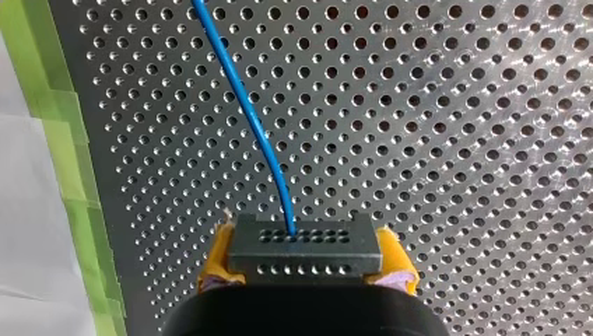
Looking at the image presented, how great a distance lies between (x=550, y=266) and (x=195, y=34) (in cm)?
34.2

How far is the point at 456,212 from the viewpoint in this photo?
1.129ft

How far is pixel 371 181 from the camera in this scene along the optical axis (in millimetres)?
345

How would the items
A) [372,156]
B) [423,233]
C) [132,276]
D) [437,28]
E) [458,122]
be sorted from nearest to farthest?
1. [437,28]
2. [458,122]
3. [372,156]
4. [423,233]
5. [132,276]

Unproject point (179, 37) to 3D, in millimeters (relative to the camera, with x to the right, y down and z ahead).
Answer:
(-88, -106, 314)

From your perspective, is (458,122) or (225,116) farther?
(225,116)

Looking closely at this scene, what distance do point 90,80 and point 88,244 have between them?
17.7cm

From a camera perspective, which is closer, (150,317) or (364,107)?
(364,107)

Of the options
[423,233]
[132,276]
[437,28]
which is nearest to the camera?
[437,28]

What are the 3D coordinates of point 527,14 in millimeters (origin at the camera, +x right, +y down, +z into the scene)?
(146, -105, 269)

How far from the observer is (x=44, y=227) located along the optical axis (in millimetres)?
437

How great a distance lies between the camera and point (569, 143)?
30.2 cm

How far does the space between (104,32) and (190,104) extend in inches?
3.22

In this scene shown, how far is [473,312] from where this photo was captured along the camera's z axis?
390 millimetres

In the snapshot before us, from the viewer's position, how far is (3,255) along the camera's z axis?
47.6cm

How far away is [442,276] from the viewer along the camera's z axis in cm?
38.1

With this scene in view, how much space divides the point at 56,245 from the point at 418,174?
1.229ft

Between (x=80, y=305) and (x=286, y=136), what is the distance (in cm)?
33.3

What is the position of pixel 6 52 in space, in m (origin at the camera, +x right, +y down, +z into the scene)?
(-0.239, -0.104, 0.345)

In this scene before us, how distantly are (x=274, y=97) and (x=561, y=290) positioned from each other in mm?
294

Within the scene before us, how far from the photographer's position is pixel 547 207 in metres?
0.33

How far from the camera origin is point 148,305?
0.46 meters

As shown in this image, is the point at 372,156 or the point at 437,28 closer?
the point at 437,28
